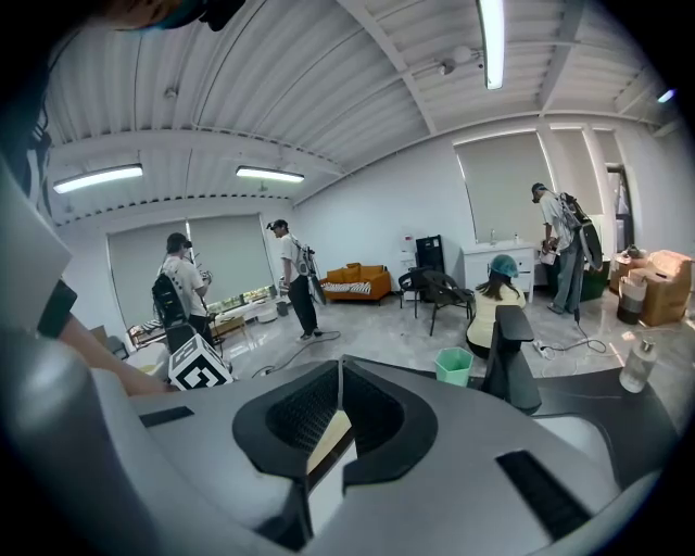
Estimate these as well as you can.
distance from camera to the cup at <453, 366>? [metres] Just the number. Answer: 0.275
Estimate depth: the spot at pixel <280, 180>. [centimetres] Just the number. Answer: 307.4
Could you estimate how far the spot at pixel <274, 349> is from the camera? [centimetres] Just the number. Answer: 205.8
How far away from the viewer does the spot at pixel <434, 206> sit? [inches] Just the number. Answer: 95.0
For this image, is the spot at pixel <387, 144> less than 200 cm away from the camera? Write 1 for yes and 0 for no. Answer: 0
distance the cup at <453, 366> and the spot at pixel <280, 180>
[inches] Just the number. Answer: 154.7
